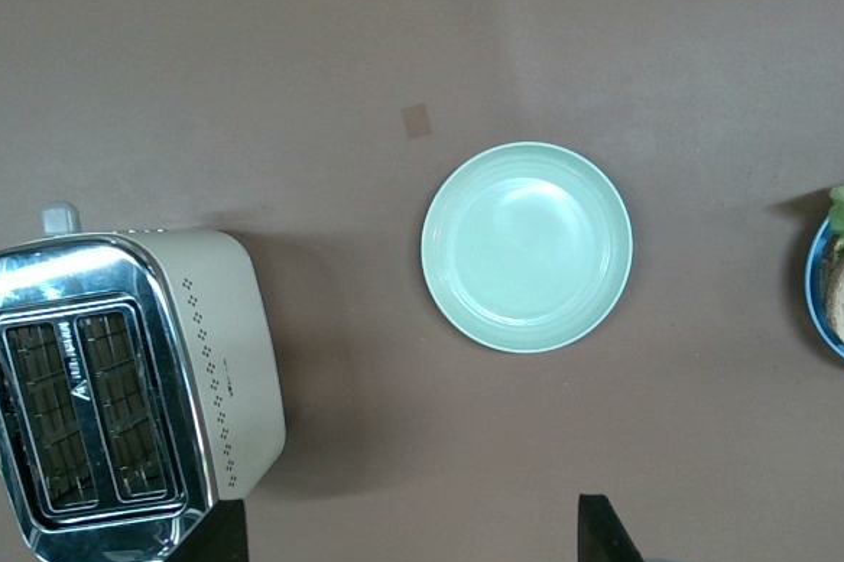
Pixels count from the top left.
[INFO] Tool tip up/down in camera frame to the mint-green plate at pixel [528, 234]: up
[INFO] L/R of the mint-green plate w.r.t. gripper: right
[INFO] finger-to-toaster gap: 34.2 cm
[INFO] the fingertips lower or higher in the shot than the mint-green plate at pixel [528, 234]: lower
